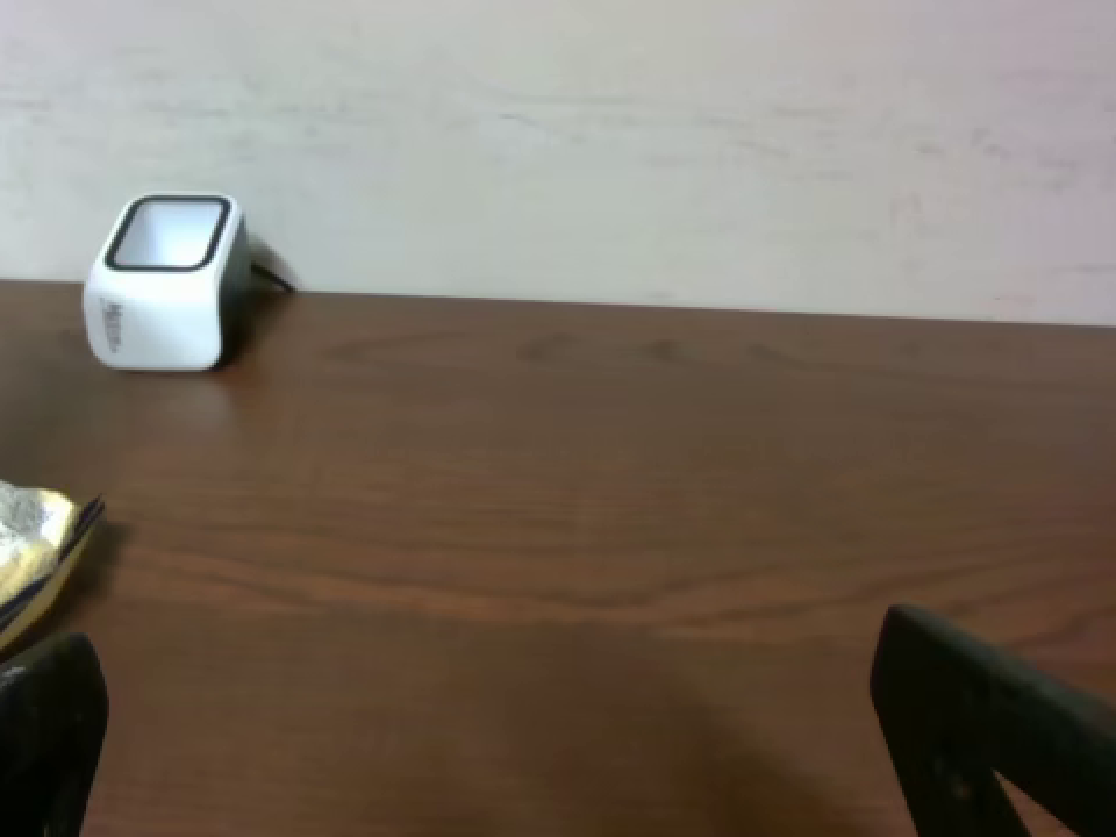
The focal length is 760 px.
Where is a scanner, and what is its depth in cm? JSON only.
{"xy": [166, 280], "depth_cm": 46.9}
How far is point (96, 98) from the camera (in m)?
0.541
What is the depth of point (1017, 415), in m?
0.461
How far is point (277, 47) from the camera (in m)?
0.514
